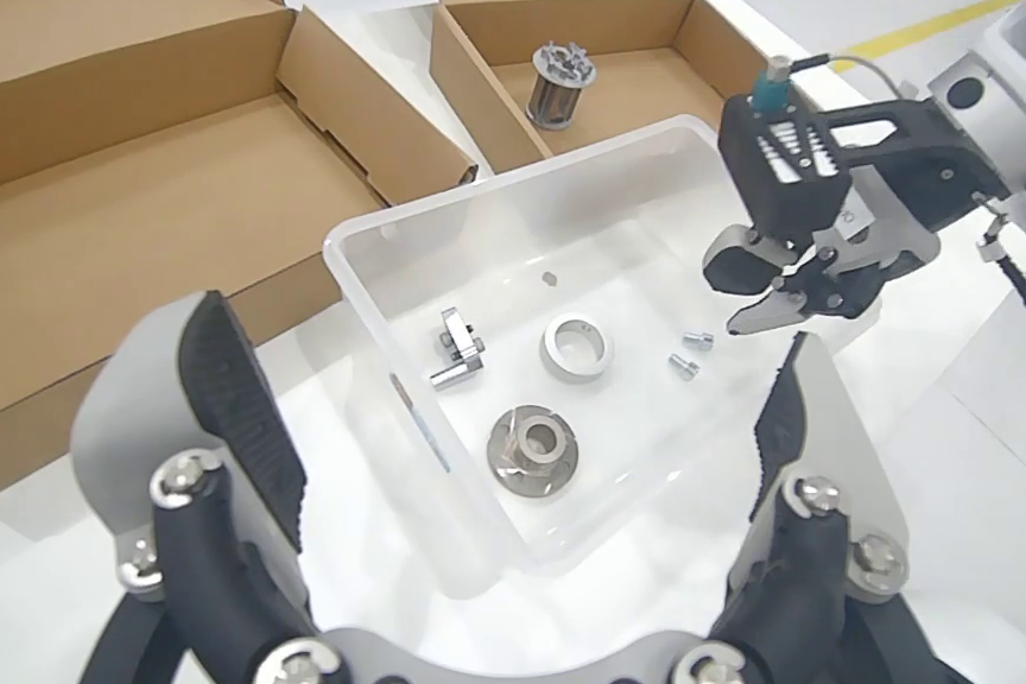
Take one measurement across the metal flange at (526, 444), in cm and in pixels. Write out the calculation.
Physical span ~ 5.8 cm
Opposite edges: (501, 416), (564, 487)
Span in the image = sqrt((564 - 501)**2 + (487 - 416)**2) = 95 px
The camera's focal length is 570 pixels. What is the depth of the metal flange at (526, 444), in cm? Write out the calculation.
Distance = focal length * physical span / span in the image = 570 * 5.8 / 95 = 34.8 cm
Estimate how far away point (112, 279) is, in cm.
36.0
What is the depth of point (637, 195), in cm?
47.2
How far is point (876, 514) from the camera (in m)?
0.087
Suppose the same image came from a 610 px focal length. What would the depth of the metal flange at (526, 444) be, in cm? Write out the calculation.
Distance = focal length * physical span / span in the image = 610 * 5.8 / 95 = 37.2 cm
